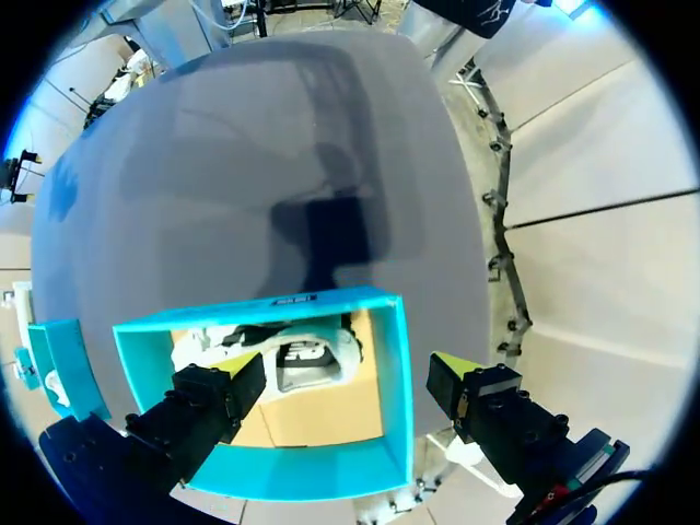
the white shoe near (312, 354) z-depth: 30 centimetres
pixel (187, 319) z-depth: 21 centimetres
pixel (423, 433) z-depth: 37 centimetres
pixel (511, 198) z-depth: 109 centimetres
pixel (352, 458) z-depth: 30 centimetres
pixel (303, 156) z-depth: 35 centimetres
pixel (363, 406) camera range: 35 centimetres
